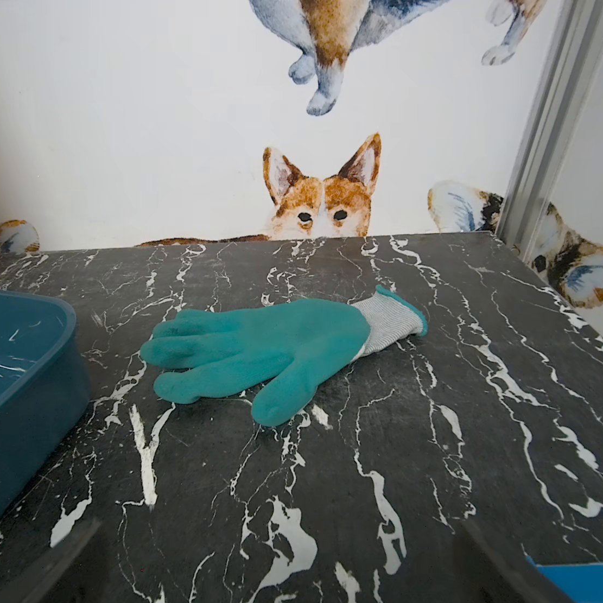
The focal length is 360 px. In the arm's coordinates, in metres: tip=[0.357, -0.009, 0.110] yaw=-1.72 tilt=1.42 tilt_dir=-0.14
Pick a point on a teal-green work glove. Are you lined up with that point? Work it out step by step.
Teal-green work glove: at (271, 349)
Going straight down, the gripper lands: below the picture
Error right in the picture ≈ -0.014 m
Error up in the picture ≈ 0.175 m
Picture right, in the arm's axes = (cos(yaw), sin(yaw)) = (cos(-1.72), sin(-1.72)) = (-0.149, -0.989)
Picture up, in the arm's axes = (-sin(yaw), cos(yaw)) = (0.989, -0.149)
Move = error right × picture right + error up × picture up = -0.014 × (-0.149, -0.989) + 0.175 × (0.989, -0.149) = (0.175, -0.012) m
New position = tip + move = (0.357, -0.009) + (0.175, -0.012) = (0.532, -0.021) m
Length of the move = √(0.175² + (-0.012)²) = 0.175 m
Lined up (within 0.02 m)? 0.175 ≥ 0.02, so no
